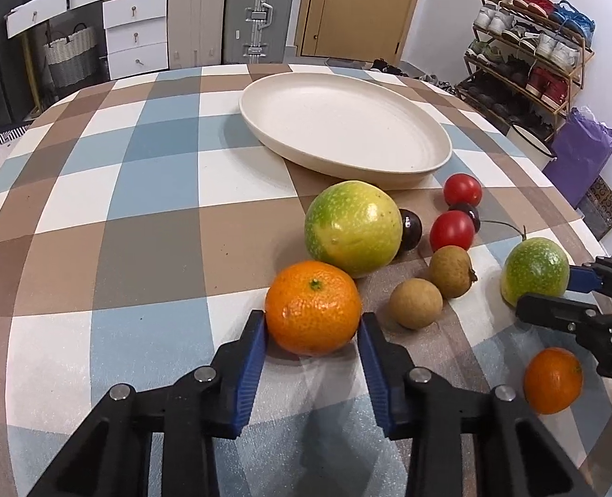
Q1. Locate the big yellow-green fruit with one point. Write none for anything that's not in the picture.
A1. column 353, row 229

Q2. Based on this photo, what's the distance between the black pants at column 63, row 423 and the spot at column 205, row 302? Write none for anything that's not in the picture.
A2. none

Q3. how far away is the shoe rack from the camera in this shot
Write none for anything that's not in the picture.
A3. about 117.3 cm

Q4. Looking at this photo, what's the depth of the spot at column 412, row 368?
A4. about 8.3 cm

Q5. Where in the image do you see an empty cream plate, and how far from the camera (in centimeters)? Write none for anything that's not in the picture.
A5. column 344, row 127, 32.9 cm

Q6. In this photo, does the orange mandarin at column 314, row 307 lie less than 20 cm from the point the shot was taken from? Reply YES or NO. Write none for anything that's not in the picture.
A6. YES

